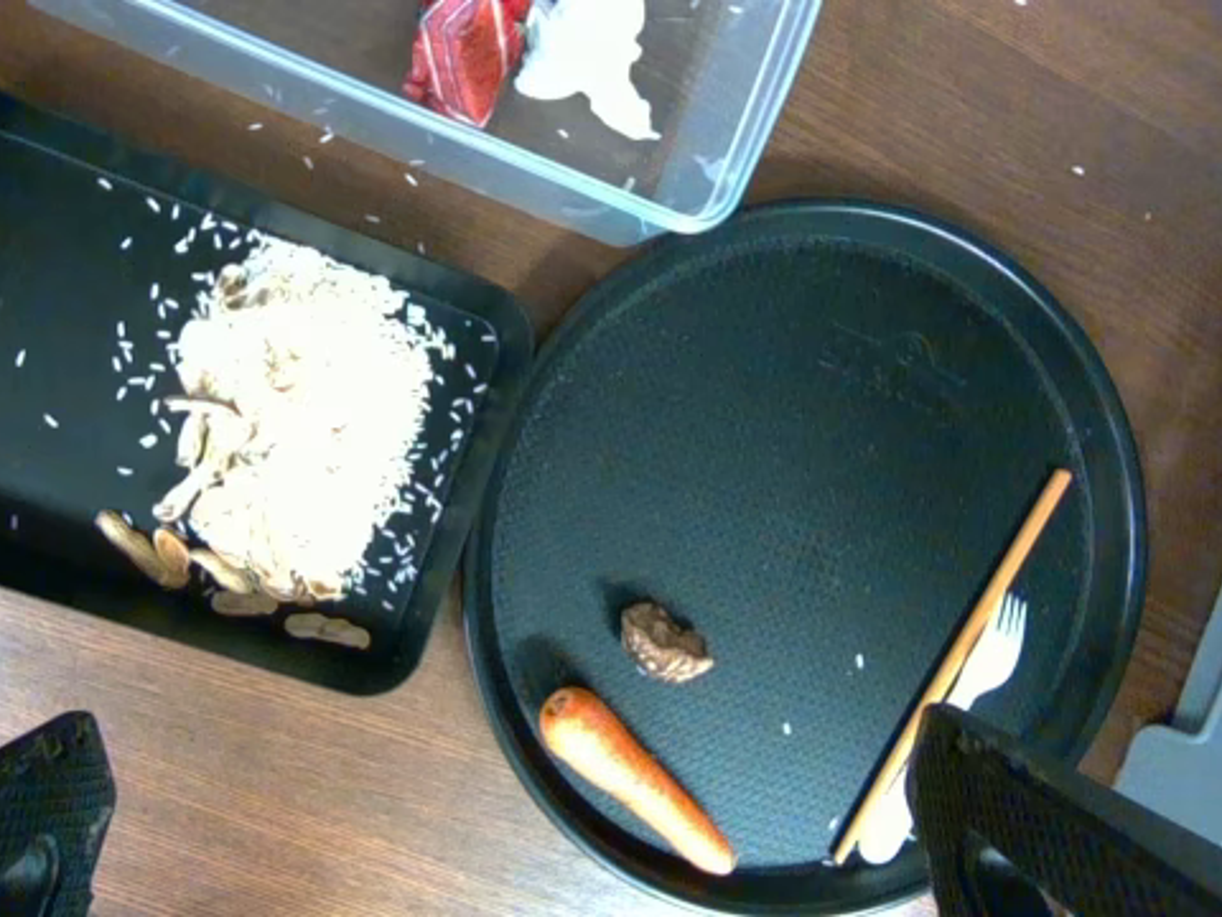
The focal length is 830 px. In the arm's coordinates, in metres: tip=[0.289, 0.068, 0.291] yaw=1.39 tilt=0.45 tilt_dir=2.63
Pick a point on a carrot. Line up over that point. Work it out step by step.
Carrot: at (591, 739)
Going straight down, the gripper lands at: (415, 510)
Offset right in the image: about 0.083 m
Offset up in the image: about -0.107 m
Image right, in the arm's axes = (cos(yaw), sin(yaw)) = (cos(1.39), sin(1.39)) = (0.180, 0.984)
Image up, in the arm's axes = (-sin(yaw), cos(yaw)) = (-0.984, 0.180)
Move = offset right * image right + offset up * image up = 0.083 * (0.180, 0.984) + (-0.107) * (-0.984, 0.180) = (0.120, 0.062) m
Goal = tip + move = (0.289, 0.068) + (0.120, 0.062) = (0.409, 0.130) m
Distance to move = sqrt(0.120^2 + 0.062^2) = 0.135 m
Lined up already (within 0.02 m)? 0.135 >= 0.02, so no
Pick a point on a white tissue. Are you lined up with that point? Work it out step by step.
White tissue: at (584, 49)
Going straight down, the gripper lands at: (415, 510)
Offset right in the image: about 0.076 m
Offset up in the image: about 0.216 m
Image right, in the arm's axes = (cos(yaw), sin(yaw)) = (cos(1.39), sin(1.39)) = (0.180, 0.984)
Image up, in the arm's axes = (-sin(yaw), cos(yaw)) = (-0.984, 0.180)
Move = offset right * image right + offset up * image up = 0.076 * (0.180, 0.984) + 0.216 * (-0.984, 0.180) = (-0.199, 0.114) m
Goal = tip + move = (0.289, 0.068) + (-0.199, 0.114) = (0.090, 0.182) m
Distance to move = sqrt((-0.199)^2 + 0.114^2) = 0.229 m
Lined up (within 0.02 m)? 0.229 >= 0.02, so no
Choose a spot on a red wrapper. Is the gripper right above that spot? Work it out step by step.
Red wrapper: at (459, 47)
Going straight down, the gripper lands at: (415, 510)
Offset right in the image: about 0.017 m
Offset up in the image: about 0.212 m
Image right, in the arm's axes = (cos(yaw), sin(yaw)) = (cos(1.39), sin(1.39)) = (0.180, 0.984)
Image up, in the arm's axes = (-sin(yaw), cos(yaw)) = (-0.984, 0.180)
Move = offset right * image right + offset up * image up = 0.017 * (0.180, 0.984) + 0.212 * (-0.984, 0.180) = (-0.206, 0.055) m
Goal = tip + move = (0.289, 0.068) + (-0.206, 0.055) = (0.083, 0.123) m
Distance to move = sqrt((-0.206)^2 + 0.055^2) = 0.213 m
Lined up (within 0.02 m)? 0.213 >= 0.02, so no
